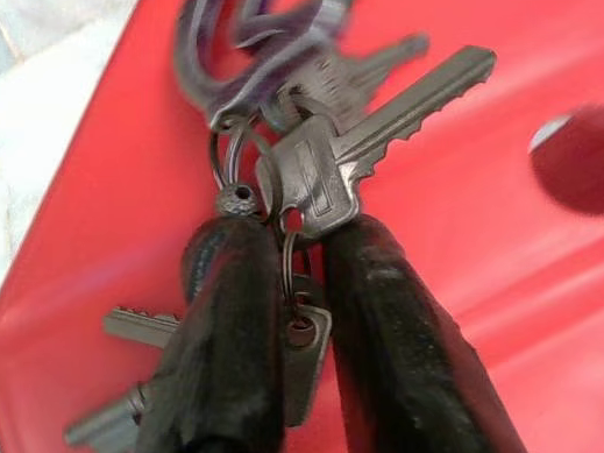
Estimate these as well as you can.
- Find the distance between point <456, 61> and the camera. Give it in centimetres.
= 10.0
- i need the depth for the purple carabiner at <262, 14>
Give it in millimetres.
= 112
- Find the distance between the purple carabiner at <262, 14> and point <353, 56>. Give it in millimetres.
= 25
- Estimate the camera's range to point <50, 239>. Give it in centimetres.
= 11.3
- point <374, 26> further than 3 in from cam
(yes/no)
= Yes.
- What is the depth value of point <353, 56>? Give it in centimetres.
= 11.1
